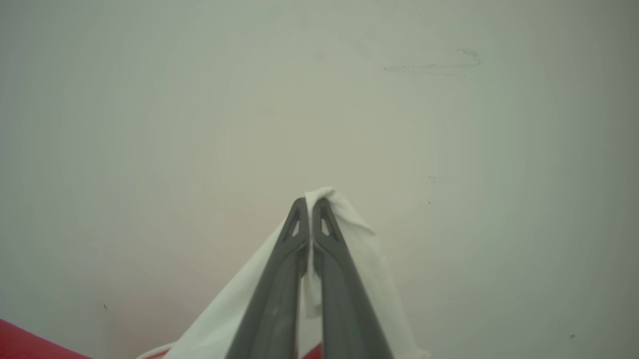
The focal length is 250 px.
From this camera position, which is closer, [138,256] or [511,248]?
[511,248]

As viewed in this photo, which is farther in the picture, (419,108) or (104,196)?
(104,196)

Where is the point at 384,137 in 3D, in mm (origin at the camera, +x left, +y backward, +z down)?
(-65, -251, -62)

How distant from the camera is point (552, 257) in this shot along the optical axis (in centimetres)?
23.6

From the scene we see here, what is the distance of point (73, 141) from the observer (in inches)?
12.50

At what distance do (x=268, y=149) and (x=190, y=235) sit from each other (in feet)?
0.47

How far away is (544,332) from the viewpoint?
24.5 cm

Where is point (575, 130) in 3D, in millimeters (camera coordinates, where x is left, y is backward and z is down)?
(-264, -242, -70)

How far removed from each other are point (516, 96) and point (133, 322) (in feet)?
1.74

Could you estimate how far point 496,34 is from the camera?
23.2 cm

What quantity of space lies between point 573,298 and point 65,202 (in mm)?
623

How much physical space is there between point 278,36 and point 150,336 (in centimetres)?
41.2

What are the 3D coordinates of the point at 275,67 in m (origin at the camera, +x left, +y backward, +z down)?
(0.049, -0.261, -0.141)

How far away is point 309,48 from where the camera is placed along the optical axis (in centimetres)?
25.4

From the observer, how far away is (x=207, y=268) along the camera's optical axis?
0.961ft

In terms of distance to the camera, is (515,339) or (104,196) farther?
(104,196)

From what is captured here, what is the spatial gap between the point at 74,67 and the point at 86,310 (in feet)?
1.12

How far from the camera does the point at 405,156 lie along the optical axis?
0.818 feet

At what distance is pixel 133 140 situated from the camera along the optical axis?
0.29 m

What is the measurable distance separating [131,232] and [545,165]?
475mm

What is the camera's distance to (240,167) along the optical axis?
0.906 feet
